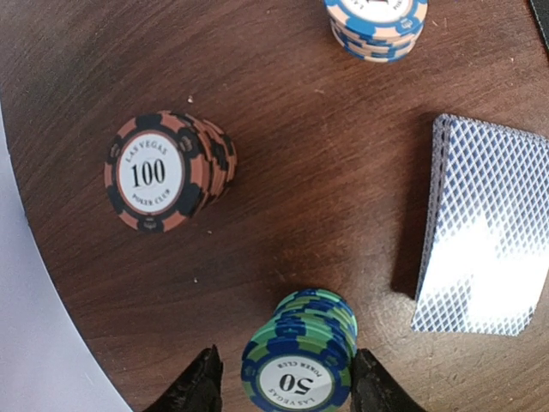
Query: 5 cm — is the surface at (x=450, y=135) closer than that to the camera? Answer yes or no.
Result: no
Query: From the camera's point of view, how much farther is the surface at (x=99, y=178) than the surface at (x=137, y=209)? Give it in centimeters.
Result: 4.6 cm
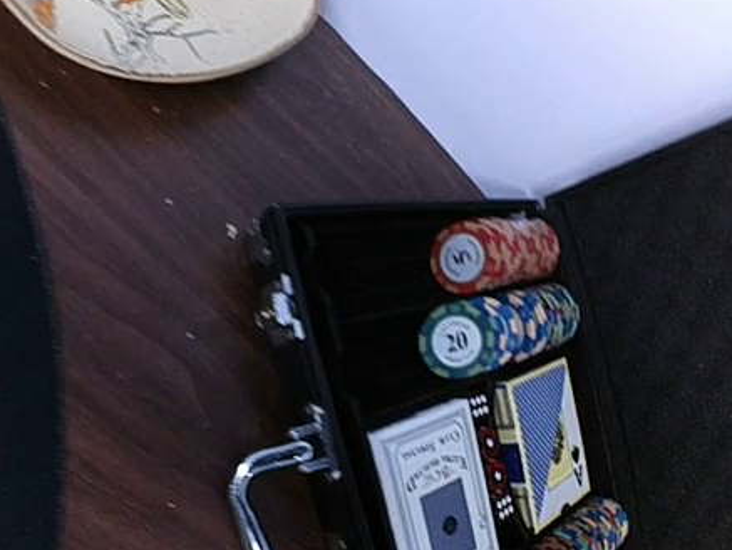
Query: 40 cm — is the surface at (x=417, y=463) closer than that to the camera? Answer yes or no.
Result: yes
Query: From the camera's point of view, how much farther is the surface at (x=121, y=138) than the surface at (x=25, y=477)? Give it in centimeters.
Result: 6.5 cm
